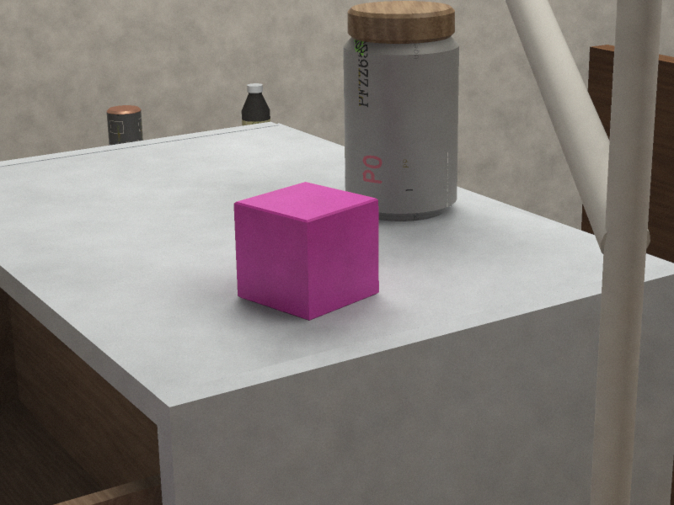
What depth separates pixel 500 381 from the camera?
0.54 meters

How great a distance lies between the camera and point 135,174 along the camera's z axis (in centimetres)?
77.5

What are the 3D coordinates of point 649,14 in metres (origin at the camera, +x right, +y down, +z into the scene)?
(0.079, -0.060, 0.320)

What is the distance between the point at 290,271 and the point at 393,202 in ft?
0.46

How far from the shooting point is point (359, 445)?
1.673ft

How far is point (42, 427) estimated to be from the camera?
0.79 meters

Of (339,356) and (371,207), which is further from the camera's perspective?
(371,207)

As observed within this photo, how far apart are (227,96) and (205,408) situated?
2827 millimetres

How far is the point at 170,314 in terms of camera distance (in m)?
0.55

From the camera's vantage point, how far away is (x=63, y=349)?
0.73 meters

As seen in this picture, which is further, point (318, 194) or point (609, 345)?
point (318, 194)

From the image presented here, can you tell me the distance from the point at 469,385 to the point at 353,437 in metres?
0.06

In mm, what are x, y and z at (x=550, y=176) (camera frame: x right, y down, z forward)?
(586, -209, 3475)

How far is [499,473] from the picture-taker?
55.7 cm

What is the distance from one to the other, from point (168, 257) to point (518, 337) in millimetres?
182

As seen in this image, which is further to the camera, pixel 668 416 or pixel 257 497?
pixel 668 416

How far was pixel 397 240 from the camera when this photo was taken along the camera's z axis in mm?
642
